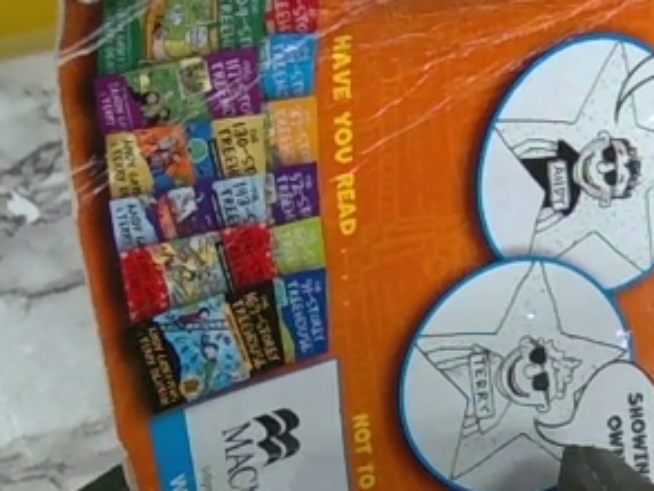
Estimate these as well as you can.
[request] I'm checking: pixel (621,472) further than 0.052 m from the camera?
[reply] Yes.
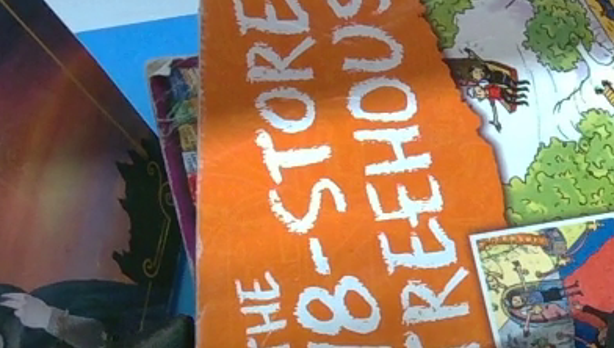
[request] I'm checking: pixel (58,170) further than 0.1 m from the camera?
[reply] Yes.
